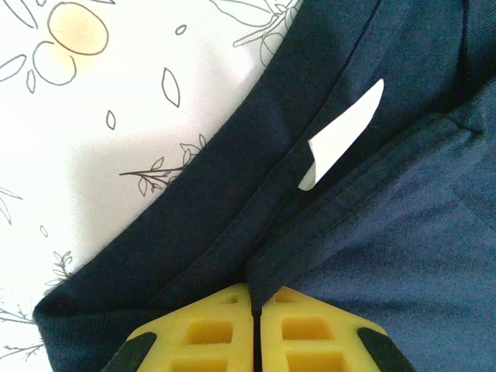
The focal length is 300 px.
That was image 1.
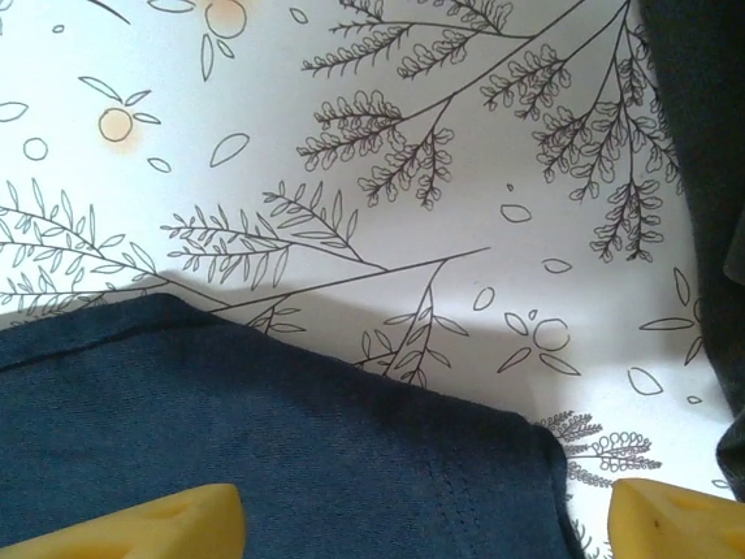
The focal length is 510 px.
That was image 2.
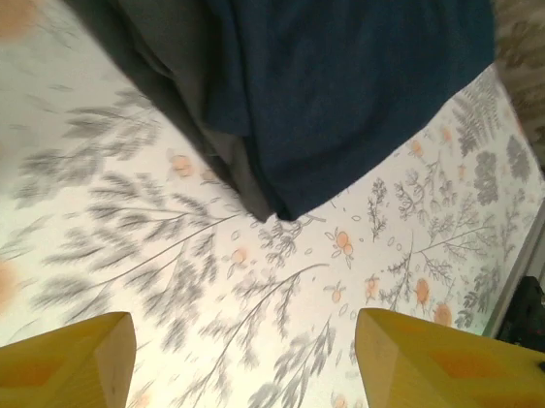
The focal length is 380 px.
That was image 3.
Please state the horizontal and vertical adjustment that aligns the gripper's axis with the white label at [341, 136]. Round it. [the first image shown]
0.03 m to the right, 0.05 m up.
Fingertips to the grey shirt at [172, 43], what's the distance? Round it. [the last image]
Approximately 0.15 m.
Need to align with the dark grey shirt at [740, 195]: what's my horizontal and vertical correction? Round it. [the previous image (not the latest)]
0.06 m to the right, 0.05 m up.
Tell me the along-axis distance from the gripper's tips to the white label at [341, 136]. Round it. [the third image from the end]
Approximately 0.02 m.
